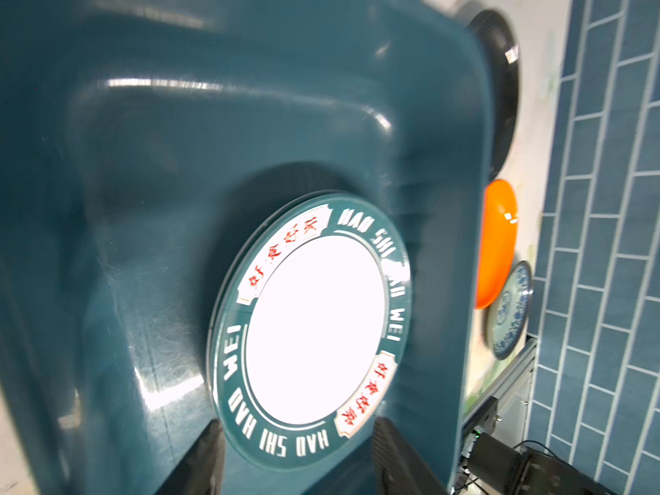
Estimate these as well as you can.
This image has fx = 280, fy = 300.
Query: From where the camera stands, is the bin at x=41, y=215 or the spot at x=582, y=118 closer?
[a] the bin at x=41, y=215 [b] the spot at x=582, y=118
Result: [a] the bin at x=41, y=215
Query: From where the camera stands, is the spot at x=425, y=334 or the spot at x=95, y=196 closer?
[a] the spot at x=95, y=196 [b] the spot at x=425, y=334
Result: [a] the spot at x=95, y=196
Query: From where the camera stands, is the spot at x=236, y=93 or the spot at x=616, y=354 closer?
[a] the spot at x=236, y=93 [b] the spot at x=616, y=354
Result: [a] the spot at x=236, y=93
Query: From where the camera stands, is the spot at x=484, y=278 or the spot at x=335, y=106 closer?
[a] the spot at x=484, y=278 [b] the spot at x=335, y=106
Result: [b] the spot at x=335, y=106
